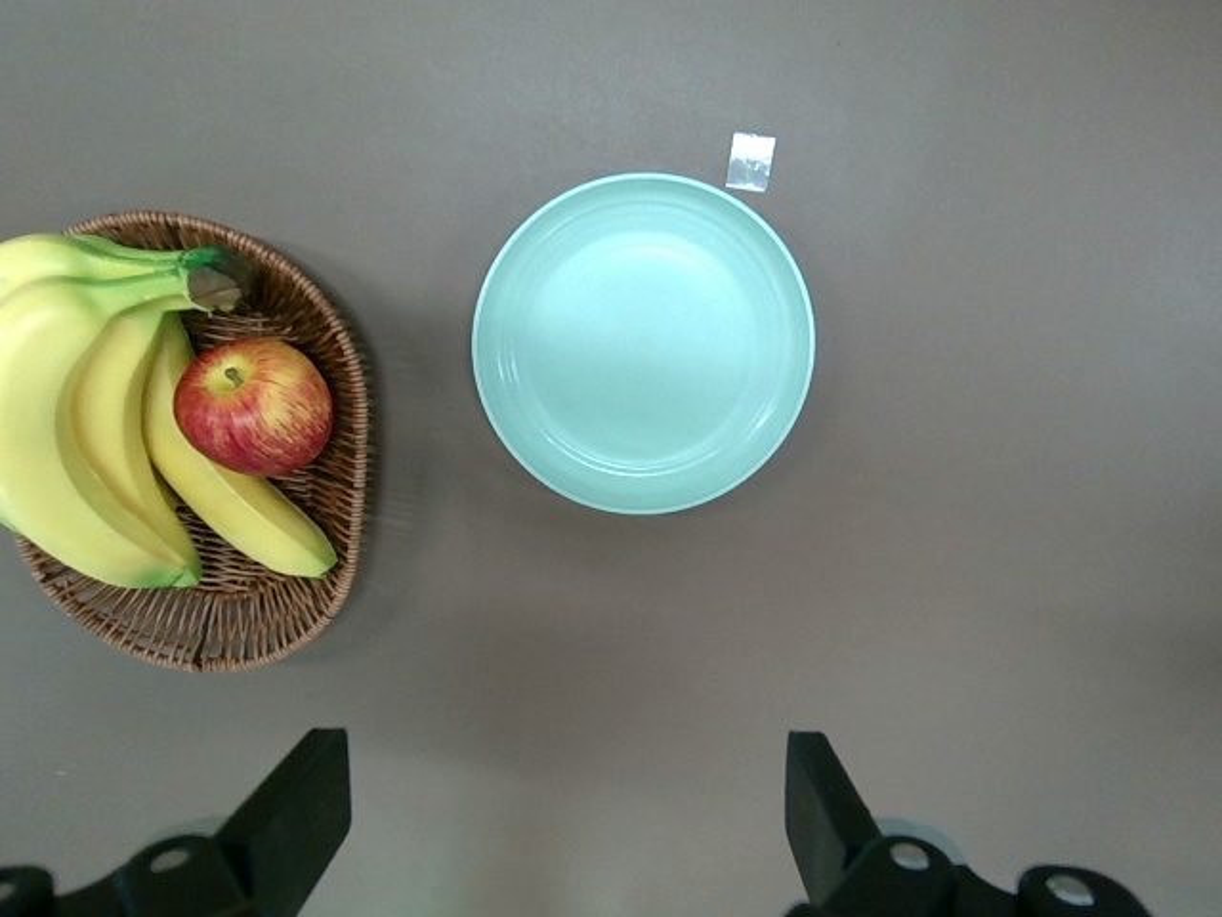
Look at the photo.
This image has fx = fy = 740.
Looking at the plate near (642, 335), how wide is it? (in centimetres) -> 19.8 centimetres
